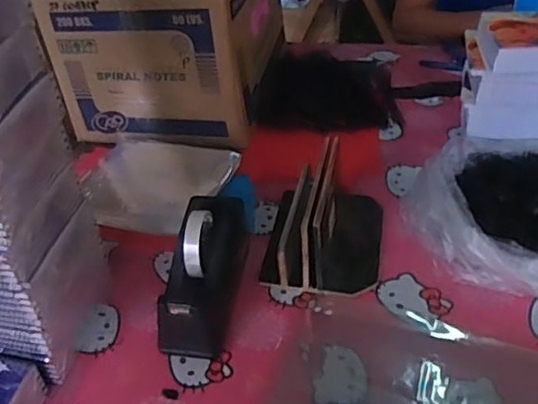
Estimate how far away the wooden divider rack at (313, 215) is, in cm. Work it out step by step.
Edges: (329, 135), (328, 293)
Real size: about 21.4 cm
Size in the image = sqrt((329 - 328)^2 + (293 - 135)^2) = 158 px
Focal length: about 580 px
Depth = focal length * real size / size in the image = 580 * 21.4 / 158 = 78.6 cm
